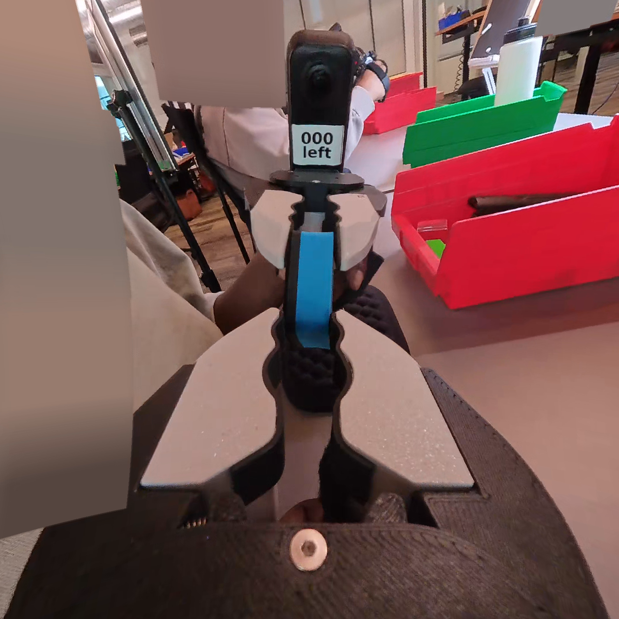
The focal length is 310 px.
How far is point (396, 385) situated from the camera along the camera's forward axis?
86mm

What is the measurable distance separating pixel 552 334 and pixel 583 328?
0.025 meters

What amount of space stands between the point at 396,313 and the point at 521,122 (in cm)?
58.3

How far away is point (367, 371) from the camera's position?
92mm

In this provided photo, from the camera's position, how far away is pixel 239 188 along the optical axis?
1035 mm

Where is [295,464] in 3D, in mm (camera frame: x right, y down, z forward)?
(-11, 122, 235)

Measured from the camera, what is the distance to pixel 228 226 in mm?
3650

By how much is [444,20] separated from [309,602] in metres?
5.480

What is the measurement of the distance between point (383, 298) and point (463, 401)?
28.9 centimetres

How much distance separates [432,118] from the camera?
88.1 cm

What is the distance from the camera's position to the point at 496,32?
98.4 centimetres

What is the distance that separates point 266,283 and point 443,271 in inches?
7.05

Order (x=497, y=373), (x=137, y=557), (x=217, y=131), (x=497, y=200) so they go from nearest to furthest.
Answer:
(x=137, y=557) → (x=497, y=373) → (x=497, y=200) → (x=217, y=131)

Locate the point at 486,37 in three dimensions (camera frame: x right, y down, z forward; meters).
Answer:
(0.544, -0.826, 1.039)

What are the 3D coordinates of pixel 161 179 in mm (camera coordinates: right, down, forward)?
(-375, -322, 818)

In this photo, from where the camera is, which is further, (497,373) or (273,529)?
(497,373)

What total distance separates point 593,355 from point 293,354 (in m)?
0.253

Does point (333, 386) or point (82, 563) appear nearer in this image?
point (82, 563)

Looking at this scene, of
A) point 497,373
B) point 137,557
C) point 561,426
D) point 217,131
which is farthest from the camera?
point 217,131

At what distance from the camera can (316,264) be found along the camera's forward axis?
0.461 ft

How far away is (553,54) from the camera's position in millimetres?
2678

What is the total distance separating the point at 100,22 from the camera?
2.116 feet
